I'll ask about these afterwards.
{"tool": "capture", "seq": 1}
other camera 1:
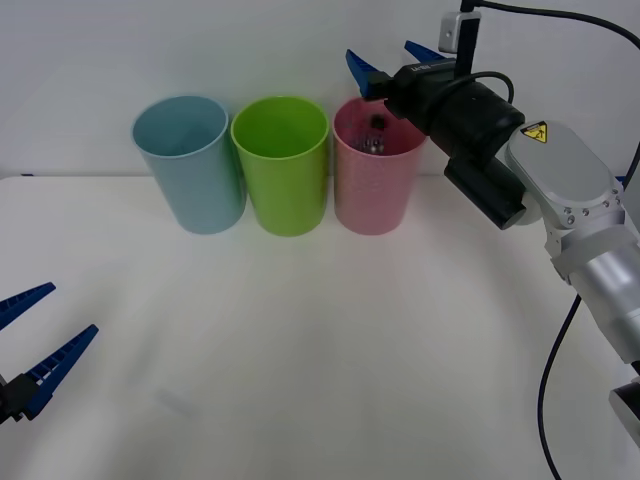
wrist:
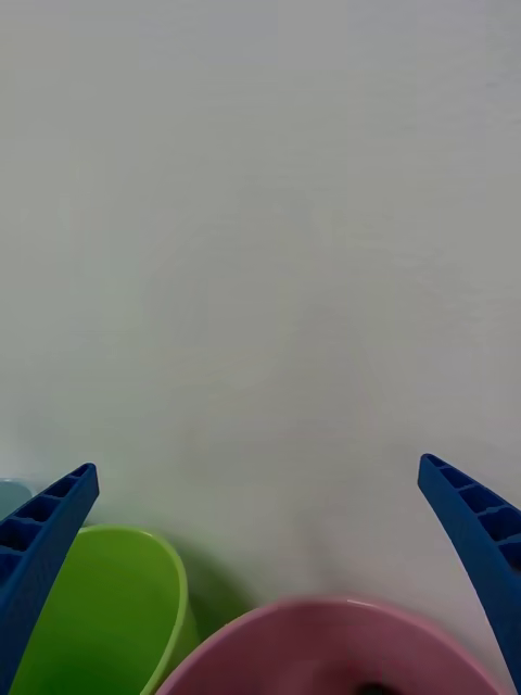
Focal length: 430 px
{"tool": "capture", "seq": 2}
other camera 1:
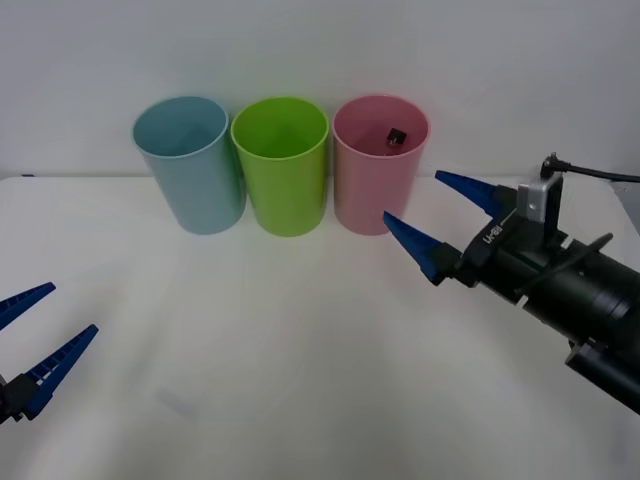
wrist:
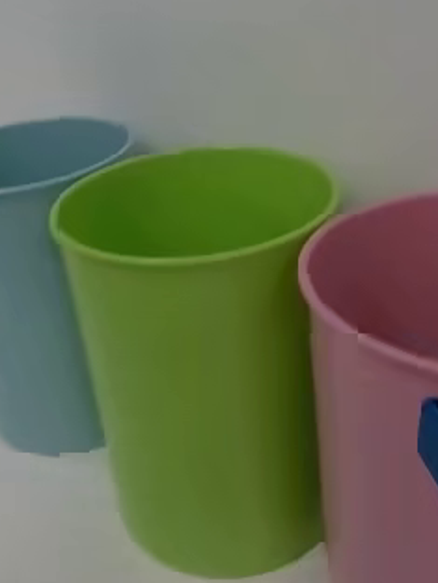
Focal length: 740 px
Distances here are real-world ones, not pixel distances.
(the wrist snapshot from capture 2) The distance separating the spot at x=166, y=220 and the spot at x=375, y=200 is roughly 13.5 cm.
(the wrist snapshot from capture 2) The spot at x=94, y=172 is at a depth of 45.3 cm.
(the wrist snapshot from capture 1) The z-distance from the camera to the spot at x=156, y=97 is 20.7 cm.
